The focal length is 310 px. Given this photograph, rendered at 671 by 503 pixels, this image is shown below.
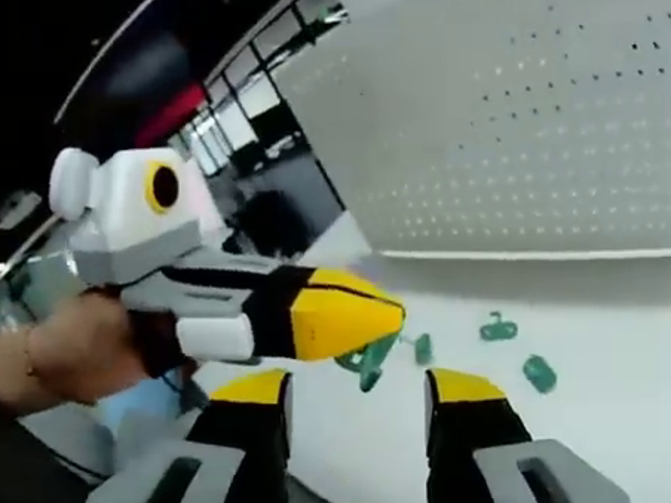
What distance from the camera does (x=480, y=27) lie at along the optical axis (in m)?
0.228

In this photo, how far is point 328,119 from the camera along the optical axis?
0.440 m

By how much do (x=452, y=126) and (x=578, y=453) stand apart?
1.220 feet

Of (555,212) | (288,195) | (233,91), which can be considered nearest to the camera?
(555,212)

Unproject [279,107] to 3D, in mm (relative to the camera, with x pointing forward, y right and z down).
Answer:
(2881, -577, -1425)

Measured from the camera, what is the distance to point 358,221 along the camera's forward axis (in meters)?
0.564

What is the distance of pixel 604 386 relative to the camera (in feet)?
0.634

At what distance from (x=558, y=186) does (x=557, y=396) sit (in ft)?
0.761

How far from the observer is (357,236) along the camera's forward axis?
2.298 feet

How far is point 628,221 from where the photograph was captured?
0.247 metres

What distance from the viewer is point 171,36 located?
0.520 metres

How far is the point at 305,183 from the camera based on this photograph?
249.9 centimetres

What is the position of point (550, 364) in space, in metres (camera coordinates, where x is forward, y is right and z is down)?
(0.253, 0.215, 0.122)

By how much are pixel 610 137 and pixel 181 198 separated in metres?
0.377

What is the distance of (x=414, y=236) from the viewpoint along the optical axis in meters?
0.498

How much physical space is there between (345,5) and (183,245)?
294.6cm

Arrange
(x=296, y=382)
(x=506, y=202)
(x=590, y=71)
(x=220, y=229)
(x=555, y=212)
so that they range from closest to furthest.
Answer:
(x=590, y=71) < (x=555, y=212) < (x=506, y=202) < (x=296, y=382) < (x=220, y=229)

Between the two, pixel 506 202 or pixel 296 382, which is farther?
pixel 296 382

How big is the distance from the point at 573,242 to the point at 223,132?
224.51 inches

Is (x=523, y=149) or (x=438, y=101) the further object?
(x=438, y=101)

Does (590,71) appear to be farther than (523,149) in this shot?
No

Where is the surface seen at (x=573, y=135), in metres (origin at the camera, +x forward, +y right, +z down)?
(0.241, 0.247, -0.116)

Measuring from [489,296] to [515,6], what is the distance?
0.344 m
